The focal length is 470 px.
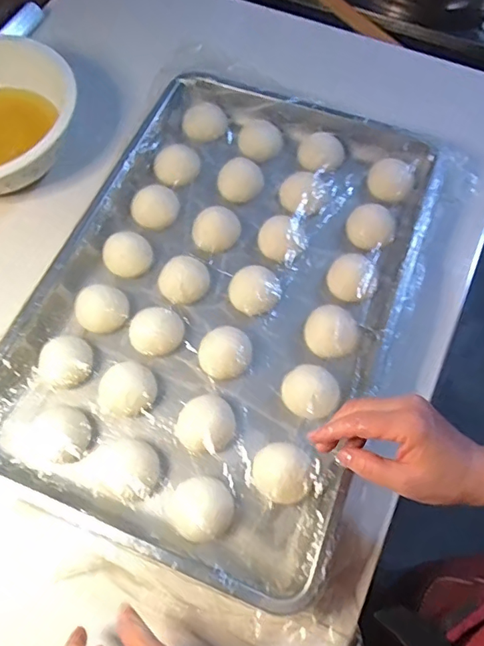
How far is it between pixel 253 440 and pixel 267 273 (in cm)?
19.6

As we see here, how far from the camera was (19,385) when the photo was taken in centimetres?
50.6

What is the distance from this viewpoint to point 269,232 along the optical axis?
1.928 feet

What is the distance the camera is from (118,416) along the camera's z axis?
0.502 m

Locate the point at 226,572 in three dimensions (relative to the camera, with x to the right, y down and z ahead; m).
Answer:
(-0.014, 0.225, 0.428)

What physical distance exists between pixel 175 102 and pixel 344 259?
13.05 inches

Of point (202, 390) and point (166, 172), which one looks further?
point (166, 172)

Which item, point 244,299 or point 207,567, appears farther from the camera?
point 244,299

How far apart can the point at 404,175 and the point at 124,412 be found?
465 mm

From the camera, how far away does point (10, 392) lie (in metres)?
0.502

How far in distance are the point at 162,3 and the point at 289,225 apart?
0.491 meters

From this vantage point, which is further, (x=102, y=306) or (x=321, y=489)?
(x=102, y=306)

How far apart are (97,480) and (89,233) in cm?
29.2

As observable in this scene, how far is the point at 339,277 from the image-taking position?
571mm

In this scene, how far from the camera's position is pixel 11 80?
2.230ft

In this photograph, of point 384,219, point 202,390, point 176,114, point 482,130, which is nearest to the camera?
point 202,390

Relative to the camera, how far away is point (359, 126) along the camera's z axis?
643mm

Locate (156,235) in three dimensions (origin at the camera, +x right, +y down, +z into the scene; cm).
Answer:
(-11.1, -11.4, 61.8)

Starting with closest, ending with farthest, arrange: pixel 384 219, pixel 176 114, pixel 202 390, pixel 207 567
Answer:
pixel 207 567 < pixel 202 390 < pixel 384 219 < pixel 176 114

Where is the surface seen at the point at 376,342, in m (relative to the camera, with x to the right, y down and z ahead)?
(0.149, 0.022, 0.525)

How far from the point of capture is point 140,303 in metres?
0.592

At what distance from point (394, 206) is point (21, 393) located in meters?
0.501

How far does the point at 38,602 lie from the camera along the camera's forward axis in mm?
467
